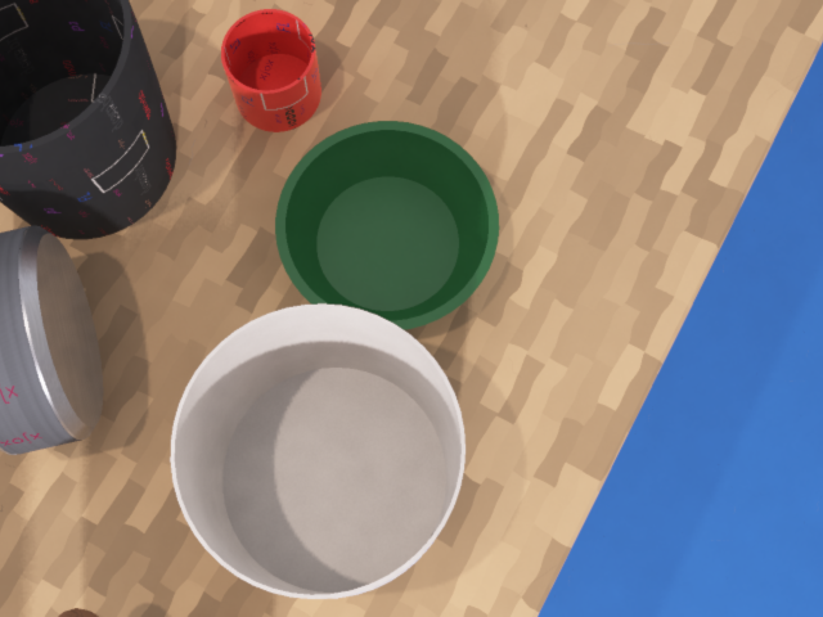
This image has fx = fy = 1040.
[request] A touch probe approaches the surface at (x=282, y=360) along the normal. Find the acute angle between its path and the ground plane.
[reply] ~1°
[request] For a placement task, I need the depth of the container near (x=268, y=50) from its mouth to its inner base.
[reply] ~4 cm
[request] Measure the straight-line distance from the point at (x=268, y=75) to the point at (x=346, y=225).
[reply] ~8 cm
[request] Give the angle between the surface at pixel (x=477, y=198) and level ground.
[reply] ~68°
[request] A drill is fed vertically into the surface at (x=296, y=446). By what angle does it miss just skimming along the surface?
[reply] ~90°
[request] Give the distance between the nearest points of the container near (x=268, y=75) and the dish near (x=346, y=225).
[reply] ~2 cm
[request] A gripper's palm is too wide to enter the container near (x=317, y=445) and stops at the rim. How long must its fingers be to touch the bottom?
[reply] ~9 cm
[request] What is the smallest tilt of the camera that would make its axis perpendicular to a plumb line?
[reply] ~74°
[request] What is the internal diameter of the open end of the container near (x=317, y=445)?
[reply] ~9 cm
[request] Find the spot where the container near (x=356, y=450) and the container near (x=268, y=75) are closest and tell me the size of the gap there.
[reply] ~11 cm
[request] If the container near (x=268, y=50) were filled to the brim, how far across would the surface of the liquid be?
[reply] ~4 cm
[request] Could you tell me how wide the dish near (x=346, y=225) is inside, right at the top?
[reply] ~8 cm
